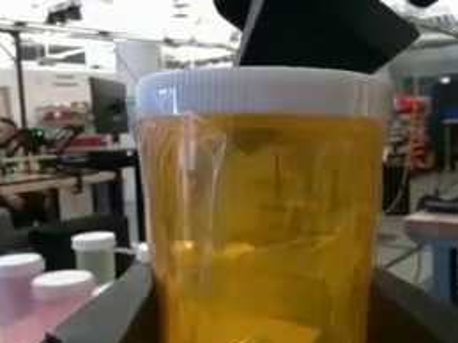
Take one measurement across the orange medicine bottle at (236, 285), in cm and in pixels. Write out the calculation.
Actual size ≈ 3.6 cm
Endpoints: (156, 285), (370, 285)
Size in the image = 370 − 156 = 214 px
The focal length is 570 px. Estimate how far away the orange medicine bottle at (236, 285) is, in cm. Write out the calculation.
Depth = focal length × actual size / size in the image = 570 × 3.6 / 214 = 9.6 cm
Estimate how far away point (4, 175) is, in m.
3.473
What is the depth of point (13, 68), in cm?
461.6
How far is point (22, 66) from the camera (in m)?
4.599
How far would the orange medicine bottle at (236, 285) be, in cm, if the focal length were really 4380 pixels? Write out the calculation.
Depth = focal length × actual size / size in the image = 4380 × 3.6 / 214 = 73.7 cm
